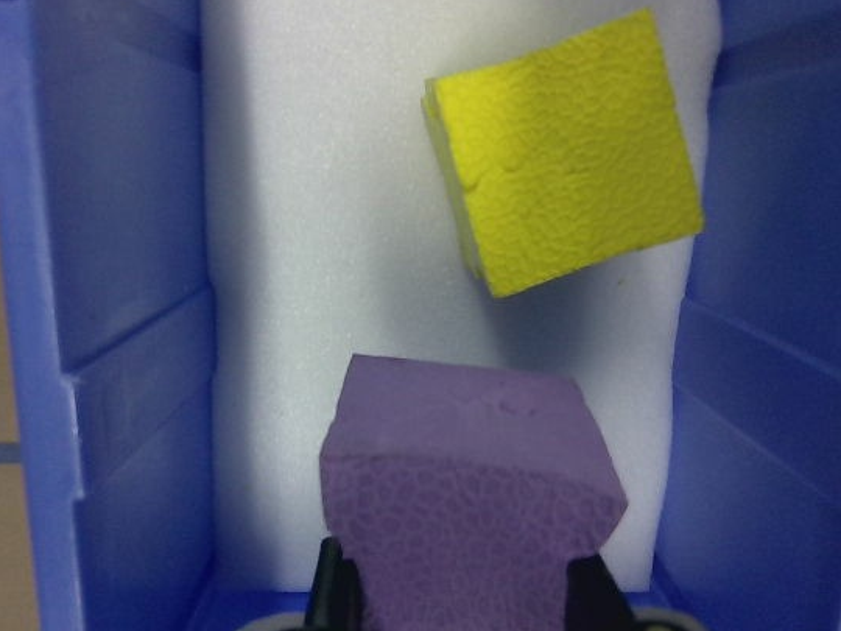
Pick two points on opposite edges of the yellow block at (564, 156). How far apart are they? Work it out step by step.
Physical span ≈ 5.7 cm
Opposite edges: (531, 54), (600, 262)
Apparent span = √((600 - 531)² + (262 - 54)²) = 219 px
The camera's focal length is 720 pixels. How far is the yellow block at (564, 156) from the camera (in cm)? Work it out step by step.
Depth = focal length · physical span / apparent span = 720 · 5.7 / 219 = 18.7 cm
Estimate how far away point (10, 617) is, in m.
0.327
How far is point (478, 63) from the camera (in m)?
0.240
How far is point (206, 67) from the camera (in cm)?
24.0
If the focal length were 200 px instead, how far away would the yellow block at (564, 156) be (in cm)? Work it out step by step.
Depth = focal length · physical span / apparent span = 200 · 5.7 / 219 = 5.2 cm
